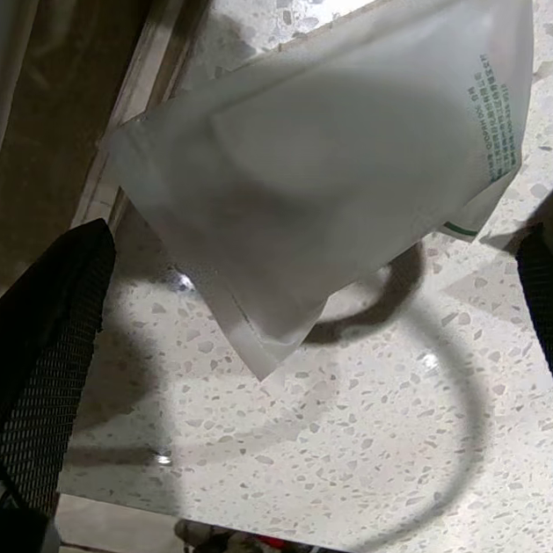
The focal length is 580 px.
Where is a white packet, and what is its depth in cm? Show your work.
Pixel: (342, 147)
Edges: (177, 262), (531, 23)
Span in the image = √((531 − 177)² + (262 − 23)²) = 427 px
True span ≈ 9.2 cm
Distance from the camera = focal length × true span / span in the image = 580 × 9.2 / 427 = 12.5 cm
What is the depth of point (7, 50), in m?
0.34
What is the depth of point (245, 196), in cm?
12.6
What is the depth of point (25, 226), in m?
0.43
